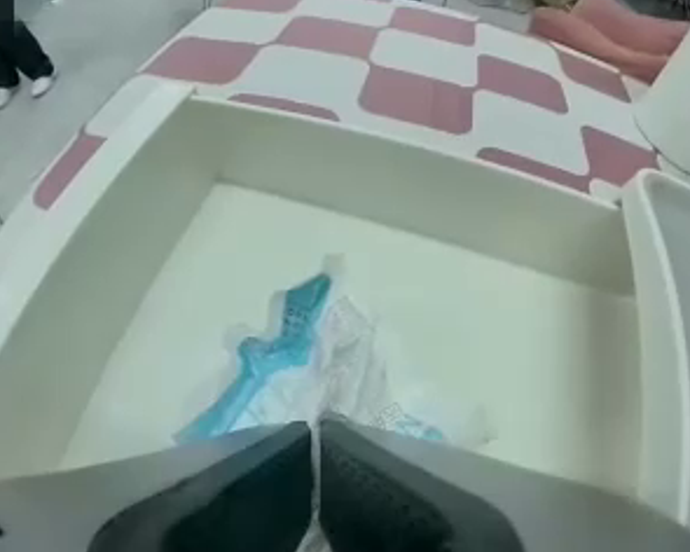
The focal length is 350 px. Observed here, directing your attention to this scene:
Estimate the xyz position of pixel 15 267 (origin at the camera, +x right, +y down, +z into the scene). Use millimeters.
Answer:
(-113, -1, 93)

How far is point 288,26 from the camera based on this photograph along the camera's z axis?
278 millimetres

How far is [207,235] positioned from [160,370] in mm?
70

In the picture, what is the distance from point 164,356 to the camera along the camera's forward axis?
0.142 m

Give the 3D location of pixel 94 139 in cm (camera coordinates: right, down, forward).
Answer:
(-17.5, -9.5, 20.2)

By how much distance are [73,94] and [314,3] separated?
194.9 cm

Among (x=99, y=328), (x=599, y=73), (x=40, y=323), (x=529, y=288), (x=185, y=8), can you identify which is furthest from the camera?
(x=185, y=8)

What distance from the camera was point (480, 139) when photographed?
0.231 m

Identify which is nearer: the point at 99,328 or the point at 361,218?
the point at 99,328

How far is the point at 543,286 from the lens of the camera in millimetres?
166

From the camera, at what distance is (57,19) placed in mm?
1789

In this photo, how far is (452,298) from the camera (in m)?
0.162

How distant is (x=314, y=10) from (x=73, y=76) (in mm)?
2137

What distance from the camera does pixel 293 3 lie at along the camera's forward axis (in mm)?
303

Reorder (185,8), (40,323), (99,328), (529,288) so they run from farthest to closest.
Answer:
1. (185,8)
2. (529,288)
3. (99,328)
4. (40,323)

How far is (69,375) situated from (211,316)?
6.5 cm

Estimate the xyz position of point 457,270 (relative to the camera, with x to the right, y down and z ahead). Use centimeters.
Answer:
(5.4, -0.2, 16.8)

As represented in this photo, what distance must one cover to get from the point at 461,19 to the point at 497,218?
30.3 centimetres

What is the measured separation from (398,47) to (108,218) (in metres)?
0.277

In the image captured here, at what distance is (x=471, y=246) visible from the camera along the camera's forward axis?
170 mm

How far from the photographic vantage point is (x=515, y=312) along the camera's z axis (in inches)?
6.32

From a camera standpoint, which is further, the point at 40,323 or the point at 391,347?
the point at 391,347
